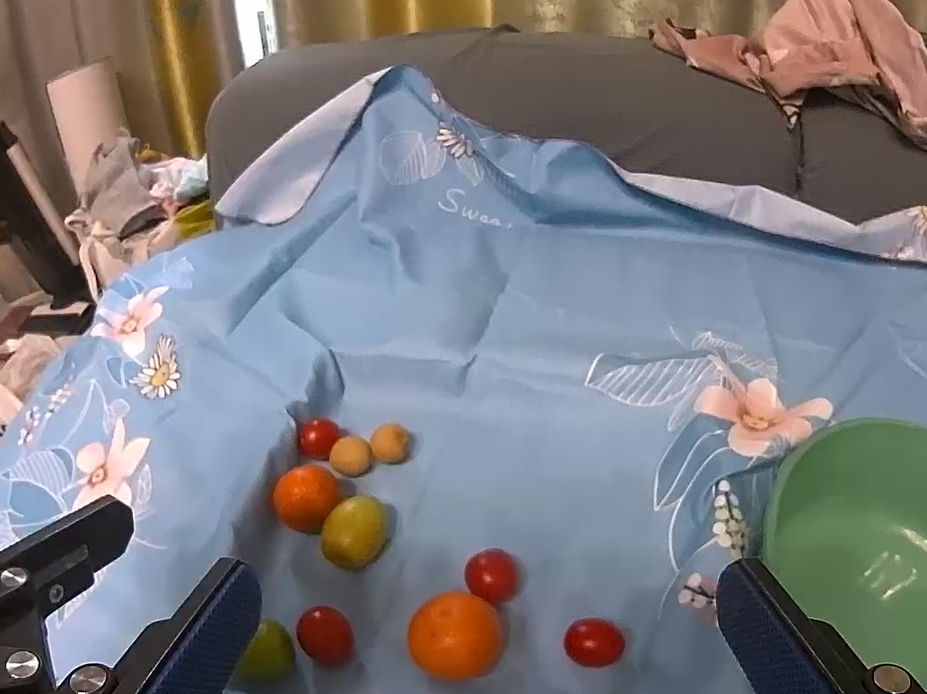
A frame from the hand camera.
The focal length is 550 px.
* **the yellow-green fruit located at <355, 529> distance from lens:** 29.3 centimetres
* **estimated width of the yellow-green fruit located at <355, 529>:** 3.7 centimetres
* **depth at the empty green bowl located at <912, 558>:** 26.8 centimetres
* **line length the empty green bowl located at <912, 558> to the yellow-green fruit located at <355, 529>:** 34.5 centimetres
